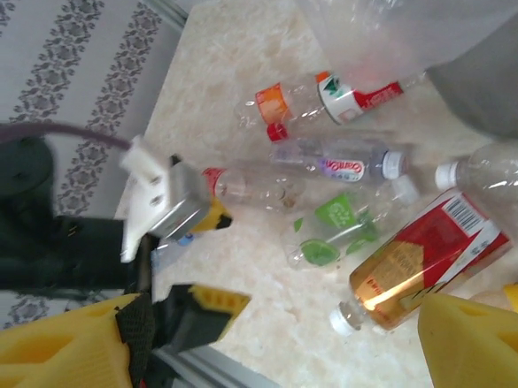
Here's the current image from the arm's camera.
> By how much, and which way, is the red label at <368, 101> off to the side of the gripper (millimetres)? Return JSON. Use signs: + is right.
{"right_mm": 105}
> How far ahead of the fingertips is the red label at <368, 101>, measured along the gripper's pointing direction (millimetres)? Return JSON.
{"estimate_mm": 356}
